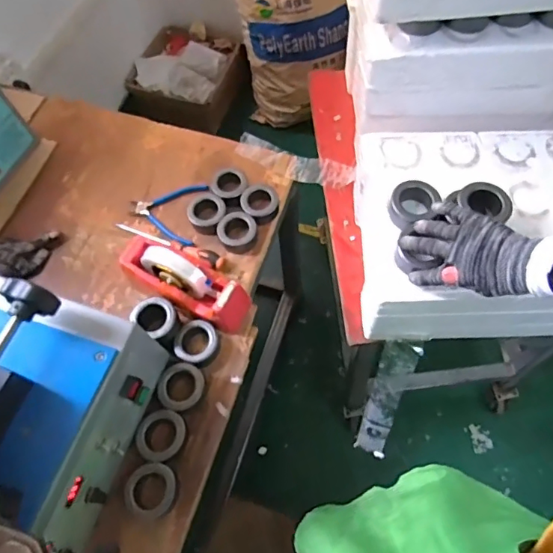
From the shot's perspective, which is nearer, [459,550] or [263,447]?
[459,550]

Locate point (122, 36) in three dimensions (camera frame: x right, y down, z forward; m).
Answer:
(-0.506, -0.795, 1.616)

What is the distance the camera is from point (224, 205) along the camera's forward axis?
2.986 feet

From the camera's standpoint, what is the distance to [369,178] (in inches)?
28.89

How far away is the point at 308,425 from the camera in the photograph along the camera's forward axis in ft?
4.702

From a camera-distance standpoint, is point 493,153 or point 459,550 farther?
point 493,153

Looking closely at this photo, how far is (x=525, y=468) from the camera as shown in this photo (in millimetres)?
1305

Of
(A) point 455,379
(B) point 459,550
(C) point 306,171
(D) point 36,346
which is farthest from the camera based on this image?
(A) point 455,379

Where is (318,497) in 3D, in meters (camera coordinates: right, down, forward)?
(0.114, 0.560, 1.352)

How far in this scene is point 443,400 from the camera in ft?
4.553

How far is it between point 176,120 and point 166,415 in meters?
1.216

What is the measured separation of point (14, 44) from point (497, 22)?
1120 millimetres

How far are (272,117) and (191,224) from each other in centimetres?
96.3

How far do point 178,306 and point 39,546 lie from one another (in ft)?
1.227

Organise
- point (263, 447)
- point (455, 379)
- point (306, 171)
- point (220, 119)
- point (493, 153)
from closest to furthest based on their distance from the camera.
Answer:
point (493, 153), point (306, 171), point (455, 379), point (263, 447), point (220, 119)

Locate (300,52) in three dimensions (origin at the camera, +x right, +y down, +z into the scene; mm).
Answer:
(76, -708, 1505)

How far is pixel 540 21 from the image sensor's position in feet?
2.194

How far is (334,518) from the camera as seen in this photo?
755 millimetres

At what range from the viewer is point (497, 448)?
1326 millimetres

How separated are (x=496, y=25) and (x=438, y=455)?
1.080 meters

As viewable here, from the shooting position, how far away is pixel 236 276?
2.902 ft

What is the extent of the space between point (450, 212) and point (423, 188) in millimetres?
100

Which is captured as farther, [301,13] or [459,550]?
[301,13]
